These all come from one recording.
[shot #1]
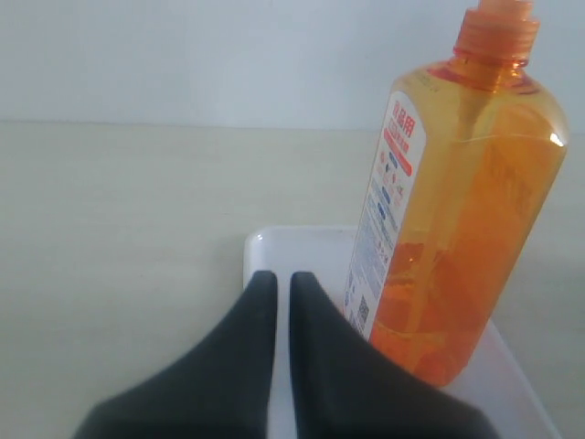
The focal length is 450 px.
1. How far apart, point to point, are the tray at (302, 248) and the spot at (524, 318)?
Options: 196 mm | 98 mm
196 mm
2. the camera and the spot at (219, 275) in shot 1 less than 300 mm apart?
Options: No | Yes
No
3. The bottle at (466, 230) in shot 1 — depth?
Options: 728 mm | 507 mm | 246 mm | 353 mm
246 mm
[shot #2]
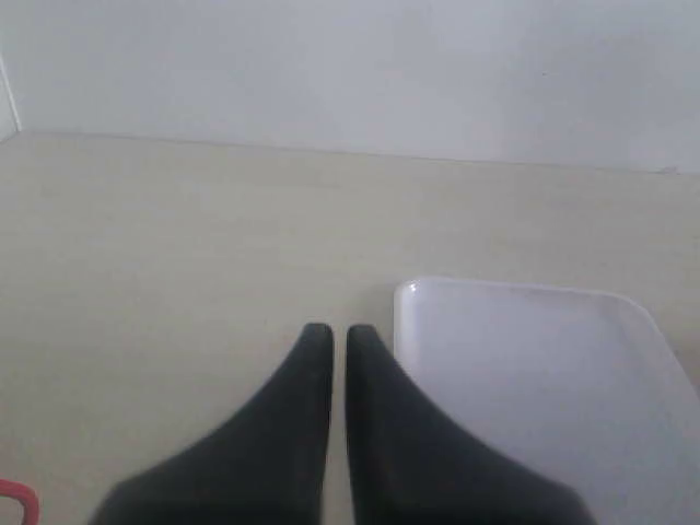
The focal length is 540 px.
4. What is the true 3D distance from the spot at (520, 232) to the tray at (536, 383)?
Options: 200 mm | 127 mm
200 mm
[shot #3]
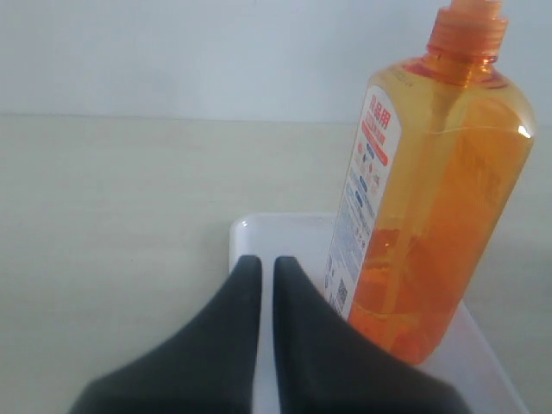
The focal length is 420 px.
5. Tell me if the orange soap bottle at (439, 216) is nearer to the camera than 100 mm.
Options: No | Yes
No
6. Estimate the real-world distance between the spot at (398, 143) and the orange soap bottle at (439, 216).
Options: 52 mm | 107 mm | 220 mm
52 mm
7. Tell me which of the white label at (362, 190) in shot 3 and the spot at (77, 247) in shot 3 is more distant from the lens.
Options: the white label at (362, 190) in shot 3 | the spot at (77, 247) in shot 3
the spot at (77, 247) in shot 3
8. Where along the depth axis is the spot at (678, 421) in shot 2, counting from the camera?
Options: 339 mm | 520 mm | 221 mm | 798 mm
339 mm
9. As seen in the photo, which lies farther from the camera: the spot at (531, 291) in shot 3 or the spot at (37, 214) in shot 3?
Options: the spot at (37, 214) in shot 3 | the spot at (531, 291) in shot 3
the spot at (37, 214) in shot 3
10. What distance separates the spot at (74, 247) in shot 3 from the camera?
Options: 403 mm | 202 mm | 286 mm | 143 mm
403 mm
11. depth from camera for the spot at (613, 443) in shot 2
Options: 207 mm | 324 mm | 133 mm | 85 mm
324 mm
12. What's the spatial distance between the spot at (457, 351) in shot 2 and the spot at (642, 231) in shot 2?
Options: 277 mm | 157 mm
277 mm
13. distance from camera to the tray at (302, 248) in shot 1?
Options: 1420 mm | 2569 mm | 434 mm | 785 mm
434 mm
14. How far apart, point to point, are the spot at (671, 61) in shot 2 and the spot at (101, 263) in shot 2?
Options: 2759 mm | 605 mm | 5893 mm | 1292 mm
605 mm
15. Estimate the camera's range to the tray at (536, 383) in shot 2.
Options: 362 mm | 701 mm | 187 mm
362 mm
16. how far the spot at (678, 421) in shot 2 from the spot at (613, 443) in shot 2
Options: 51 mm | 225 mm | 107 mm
51 mm
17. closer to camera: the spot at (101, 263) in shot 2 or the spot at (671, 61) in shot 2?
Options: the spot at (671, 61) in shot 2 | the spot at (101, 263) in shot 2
the spot at (101, 263) in shot 2
